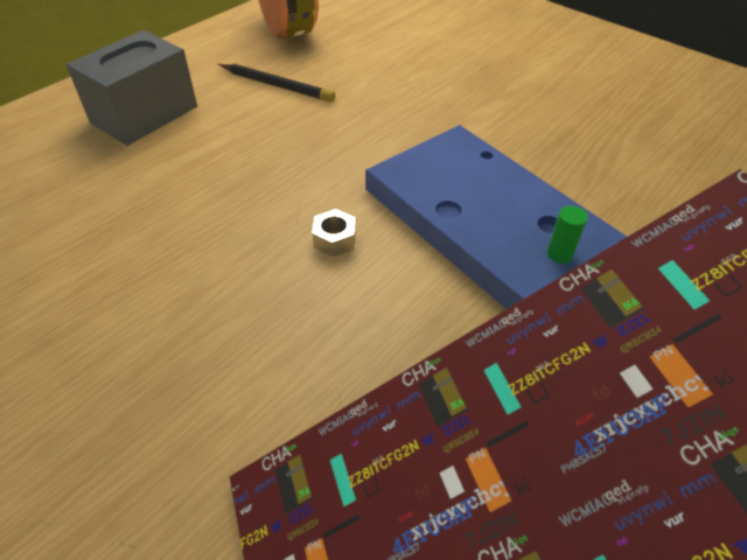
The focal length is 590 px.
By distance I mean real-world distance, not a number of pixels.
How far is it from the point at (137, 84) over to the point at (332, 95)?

approximately 0.147 m

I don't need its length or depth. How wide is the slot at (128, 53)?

approximately 0.024 m

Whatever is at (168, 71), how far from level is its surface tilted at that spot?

approximately 90°

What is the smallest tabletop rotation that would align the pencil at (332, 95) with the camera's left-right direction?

approximately 26°

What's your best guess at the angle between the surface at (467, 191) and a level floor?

approximately 0°

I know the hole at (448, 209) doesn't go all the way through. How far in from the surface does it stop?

approximately 0.005 m

